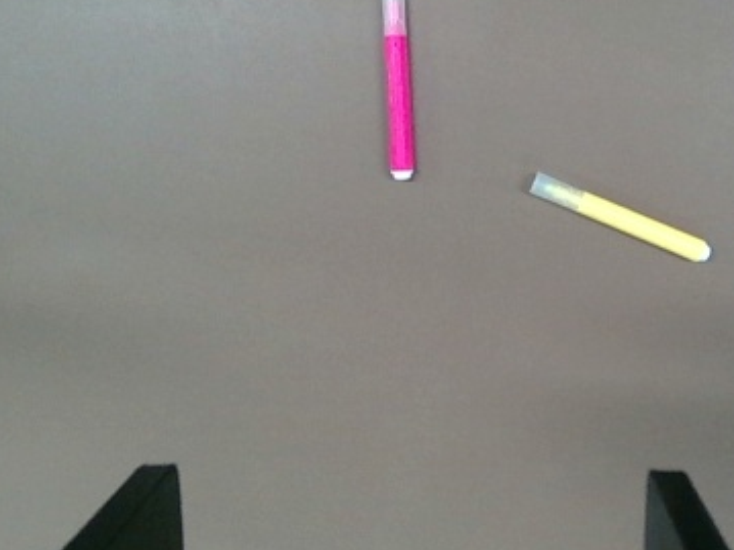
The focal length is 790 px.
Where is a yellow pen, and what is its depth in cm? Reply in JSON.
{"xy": [624, 221], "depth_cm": 55.5}
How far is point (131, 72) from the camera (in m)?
0.552
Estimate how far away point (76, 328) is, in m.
0.576
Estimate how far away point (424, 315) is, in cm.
57.1
